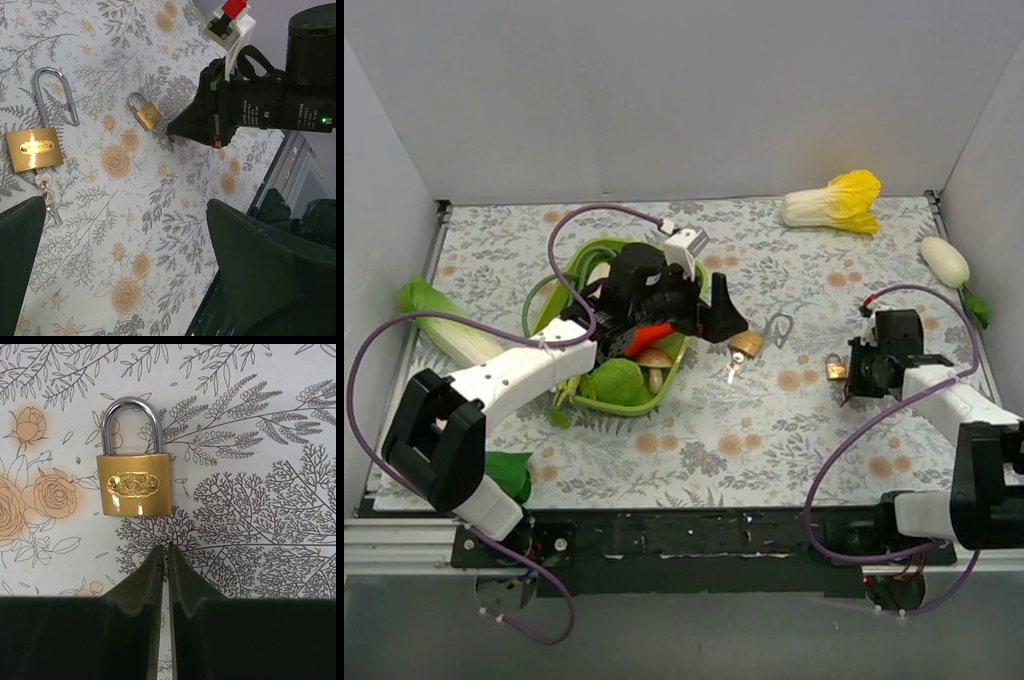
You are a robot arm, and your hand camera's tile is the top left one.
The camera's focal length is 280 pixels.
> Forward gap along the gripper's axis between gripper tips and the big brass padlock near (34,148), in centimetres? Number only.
13.1
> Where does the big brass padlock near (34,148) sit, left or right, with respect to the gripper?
left
